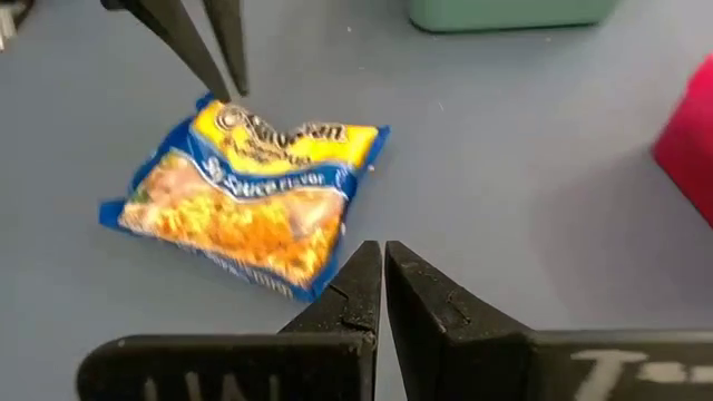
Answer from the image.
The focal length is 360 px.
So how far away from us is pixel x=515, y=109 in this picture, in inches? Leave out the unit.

10.5

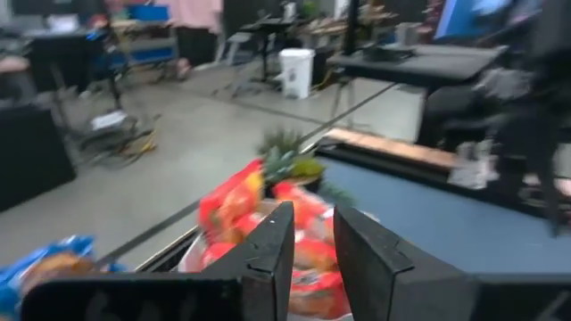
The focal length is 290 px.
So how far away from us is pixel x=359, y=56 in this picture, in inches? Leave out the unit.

41.6

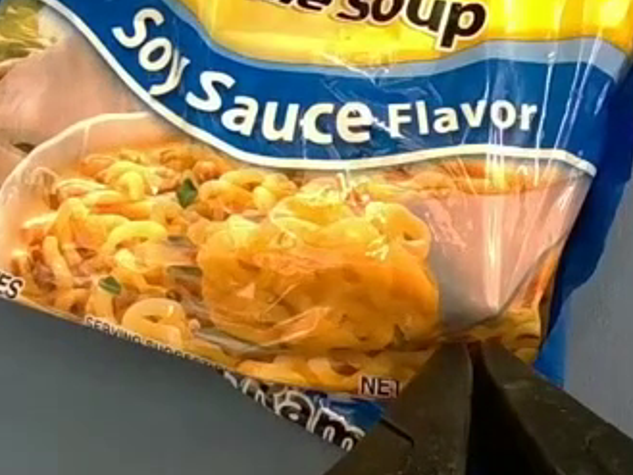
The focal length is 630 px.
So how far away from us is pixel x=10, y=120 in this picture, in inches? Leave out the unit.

5.0

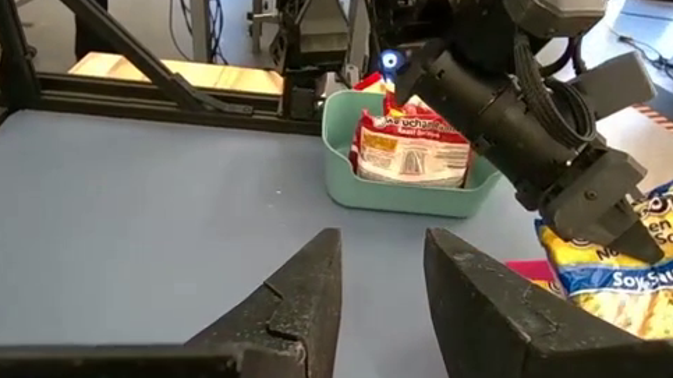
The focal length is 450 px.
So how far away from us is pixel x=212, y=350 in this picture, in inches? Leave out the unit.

1.4

